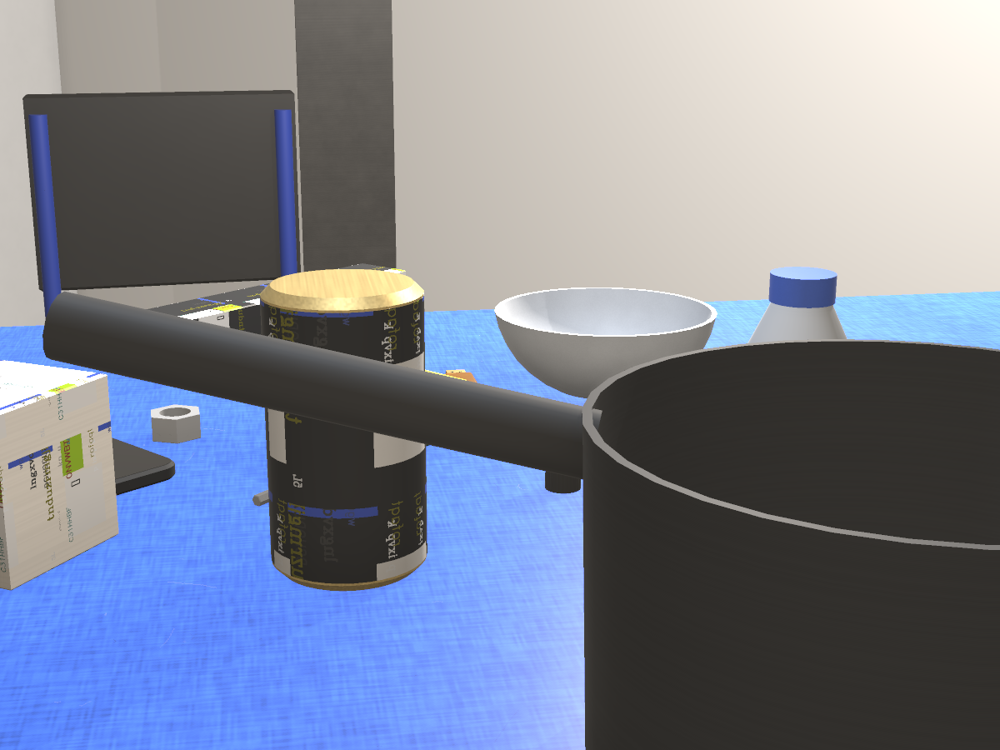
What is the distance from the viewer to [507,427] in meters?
0.426

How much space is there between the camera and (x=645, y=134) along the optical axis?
3.335m

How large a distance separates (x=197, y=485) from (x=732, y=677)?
401 mm

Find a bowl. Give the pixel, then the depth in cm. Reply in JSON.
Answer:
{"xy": [598, 315], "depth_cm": 92.5}

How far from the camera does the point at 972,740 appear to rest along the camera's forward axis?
33.8 cm

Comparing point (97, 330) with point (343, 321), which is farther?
point (343, 321)

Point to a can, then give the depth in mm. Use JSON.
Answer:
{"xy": [341, 472], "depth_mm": 563}

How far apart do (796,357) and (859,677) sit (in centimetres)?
19.0

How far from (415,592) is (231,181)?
1831 mm

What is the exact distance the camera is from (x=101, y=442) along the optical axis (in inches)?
24.43

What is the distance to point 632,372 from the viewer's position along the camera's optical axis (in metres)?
0.471

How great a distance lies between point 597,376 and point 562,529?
0.611 feet

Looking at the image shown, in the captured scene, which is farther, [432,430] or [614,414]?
[614,414]

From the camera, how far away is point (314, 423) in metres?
0.558

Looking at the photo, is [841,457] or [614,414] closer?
[614,414]

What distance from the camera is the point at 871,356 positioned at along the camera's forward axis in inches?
20.20

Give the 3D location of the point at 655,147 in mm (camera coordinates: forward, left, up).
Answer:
(3330, -363, 531)

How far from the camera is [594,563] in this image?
16.09 inches

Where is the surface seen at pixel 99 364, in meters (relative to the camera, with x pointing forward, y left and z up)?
(0.439, 0.124, 0.003)
